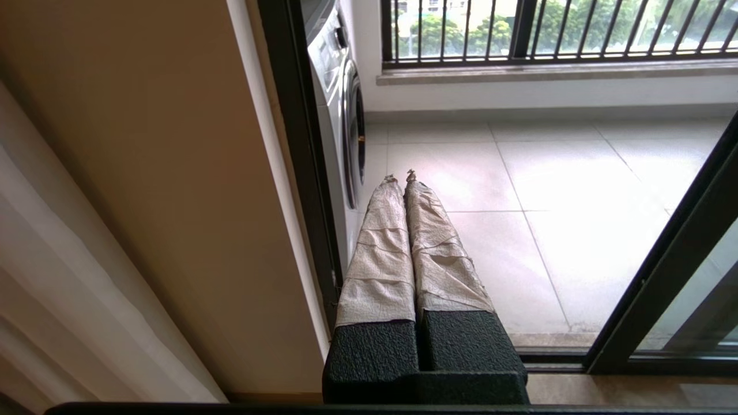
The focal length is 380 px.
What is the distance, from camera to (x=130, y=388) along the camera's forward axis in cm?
70.9

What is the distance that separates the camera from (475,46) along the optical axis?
2.395m

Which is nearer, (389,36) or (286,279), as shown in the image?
(286,279)

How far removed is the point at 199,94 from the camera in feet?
1.569

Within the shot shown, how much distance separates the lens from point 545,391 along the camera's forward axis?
3.709ft

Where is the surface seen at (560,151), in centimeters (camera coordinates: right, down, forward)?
(109.1, -35.6, 213.1)

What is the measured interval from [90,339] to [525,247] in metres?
1.547

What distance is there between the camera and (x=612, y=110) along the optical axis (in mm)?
2420

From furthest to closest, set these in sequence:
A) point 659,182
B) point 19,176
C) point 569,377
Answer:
1. point 659,182
2. point 569,377
3. point 19,176

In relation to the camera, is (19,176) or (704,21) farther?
(704,21)

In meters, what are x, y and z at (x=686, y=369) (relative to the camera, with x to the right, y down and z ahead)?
(0.985, 0.481, 1.152)

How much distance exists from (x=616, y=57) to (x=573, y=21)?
406 millimetres

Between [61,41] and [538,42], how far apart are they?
252.7cm

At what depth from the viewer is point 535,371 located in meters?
1.179

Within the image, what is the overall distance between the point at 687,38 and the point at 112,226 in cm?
306.4

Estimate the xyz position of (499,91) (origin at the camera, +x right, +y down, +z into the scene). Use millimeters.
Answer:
(827, -774, 2367)

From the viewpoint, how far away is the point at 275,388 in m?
1.061

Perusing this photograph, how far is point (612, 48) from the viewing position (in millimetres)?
2334

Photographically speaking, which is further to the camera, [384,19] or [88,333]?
[384,19]

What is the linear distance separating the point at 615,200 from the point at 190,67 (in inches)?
78.55

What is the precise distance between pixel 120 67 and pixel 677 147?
101.84 inches

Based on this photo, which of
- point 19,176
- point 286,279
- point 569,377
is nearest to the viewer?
point 19,176

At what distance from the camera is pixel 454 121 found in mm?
2442
